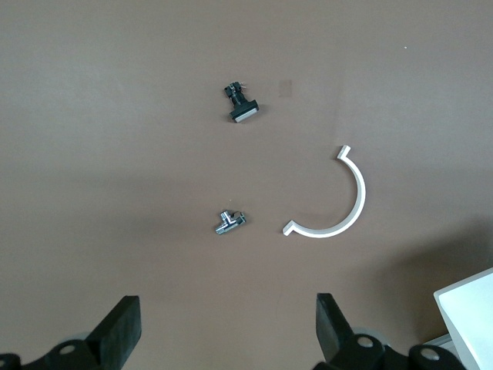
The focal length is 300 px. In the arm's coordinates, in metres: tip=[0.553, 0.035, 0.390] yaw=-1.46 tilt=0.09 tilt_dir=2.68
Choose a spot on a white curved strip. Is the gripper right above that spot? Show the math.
White curved strip: at (326, 233)
Going straight down, the gripper lands at: (254, 186)
Error right in the image ≈ 0.132 m
Error up in the image ≈ -0.088 m
Image right, in the arm's axes = (cos(yaw), sin(yaw)) = (cos(-1.46), sin(-1.46)) = (0.111, -0.994)
Image up, in the arm's axes = (-sin(yaw), cos(yaw)) = (0.994, 0.111)
Move = error right · image right + error up · image up = 0.132 · (0.111, -0.994) + (-0.088) · (0.994, 0.111) = (-0.073, -0.141) m
Target = tip + move = (0.553, 0.035) + (-0.073, -0.141) = (0.480, -0.106) m
Length of the move = √((-0.073)² + (-0.141)²) = 0.159 m
Lined up (within 0.02 m)? 0.159 ≥ 0.02, so no
